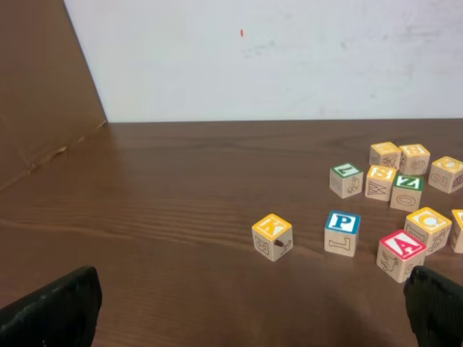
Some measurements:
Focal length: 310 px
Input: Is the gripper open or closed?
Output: The gripper is open.
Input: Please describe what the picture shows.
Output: The picture shows several lettered blocks with coloured faces on a dark brown wooden surface, with a white wall behind it, a brown panel on the left, and black gripper fingers at the lower left and right edges.
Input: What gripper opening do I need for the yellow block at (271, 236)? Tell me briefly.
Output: Width-wise, the yellow block at (271, 236) comes in at 4.3 cm.
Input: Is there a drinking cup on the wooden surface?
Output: No, there is no drinking cup on the wooden surface.
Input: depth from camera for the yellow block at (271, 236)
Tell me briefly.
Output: The camera sees the yellow block at (271, 236) at a depth of 30.2 cm.
